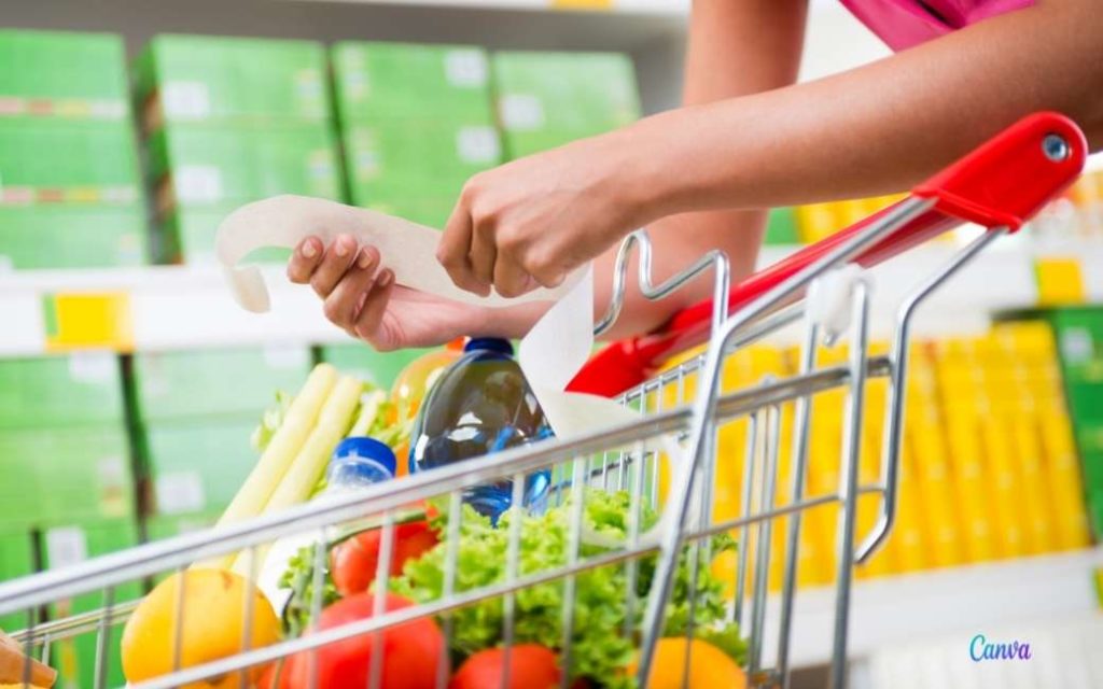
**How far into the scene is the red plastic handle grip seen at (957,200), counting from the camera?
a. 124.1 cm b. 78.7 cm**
a.

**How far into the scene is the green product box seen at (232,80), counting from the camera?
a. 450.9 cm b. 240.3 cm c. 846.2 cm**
b.

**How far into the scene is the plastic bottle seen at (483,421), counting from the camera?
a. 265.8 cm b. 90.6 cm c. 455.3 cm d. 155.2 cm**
d.

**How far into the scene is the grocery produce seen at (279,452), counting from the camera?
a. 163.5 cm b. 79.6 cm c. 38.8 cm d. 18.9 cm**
a.

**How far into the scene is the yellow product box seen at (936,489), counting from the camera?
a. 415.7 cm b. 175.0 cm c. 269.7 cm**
c.

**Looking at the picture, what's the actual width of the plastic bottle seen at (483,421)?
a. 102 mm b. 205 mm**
a.

